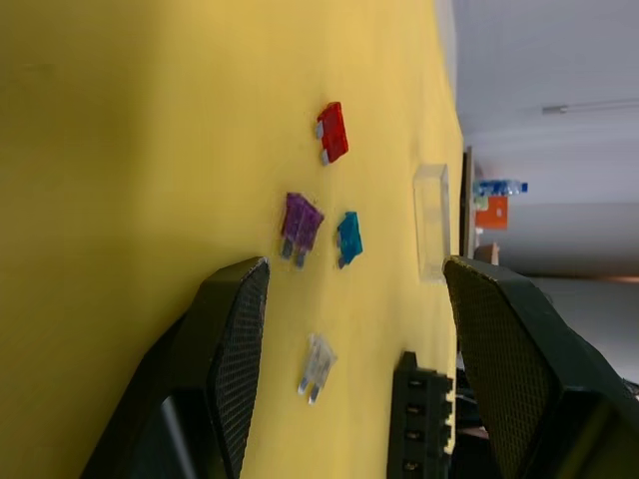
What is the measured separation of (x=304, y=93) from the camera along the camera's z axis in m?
0.127

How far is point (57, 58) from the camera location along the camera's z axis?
0.058 meters

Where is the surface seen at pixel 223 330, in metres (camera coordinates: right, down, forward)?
(-0.015, 0.014, 0.062)

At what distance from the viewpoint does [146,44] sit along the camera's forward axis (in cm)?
7.0

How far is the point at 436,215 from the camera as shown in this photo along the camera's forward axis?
1.014 feet

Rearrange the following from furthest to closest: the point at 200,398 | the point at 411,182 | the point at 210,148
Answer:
the point at 411,182 > the point at 210,148 > the point at 200,398

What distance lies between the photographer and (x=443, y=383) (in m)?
0.253

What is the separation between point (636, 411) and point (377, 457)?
20.1 cm

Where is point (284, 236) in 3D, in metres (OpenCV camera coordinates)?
(-0.010, -0.001, 0.116)

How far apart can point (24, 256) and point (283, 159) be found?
73mm

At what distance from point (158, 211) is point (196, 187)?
11 mm

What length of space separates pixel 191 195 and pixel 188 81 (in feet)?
0.077

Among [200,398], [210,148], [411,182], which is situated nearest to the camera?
[200,398]

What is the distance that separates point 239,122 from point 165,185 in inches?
1.14

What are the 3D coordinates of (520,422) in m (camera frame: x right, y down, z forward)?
(0.033, 0.029, 0.063)

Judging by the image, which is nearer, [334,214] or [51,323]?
[51,323]

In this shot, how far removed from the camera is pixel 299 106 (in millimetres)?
124

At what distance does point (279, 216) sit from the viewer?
0.376 feet

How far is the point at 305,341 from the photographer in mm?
130

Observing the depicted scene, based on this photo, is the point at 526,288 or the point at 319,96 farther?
the point at 319,96

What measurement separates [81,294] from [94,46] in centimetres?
4.0

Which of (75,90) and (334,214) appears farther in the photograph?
(334,214)

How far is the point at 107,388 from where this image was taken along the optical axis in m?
0.066
